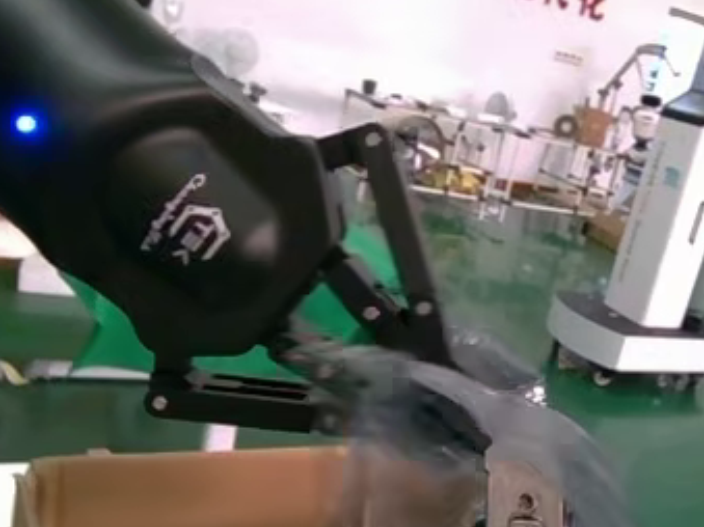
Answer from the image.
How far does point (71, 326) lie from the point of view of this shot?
about 279.2 cm

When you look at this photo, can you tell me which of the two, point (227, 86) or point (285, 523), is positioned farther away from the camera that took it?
point (285, 523)

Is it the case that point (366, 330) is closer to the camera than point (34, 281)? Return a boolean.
true

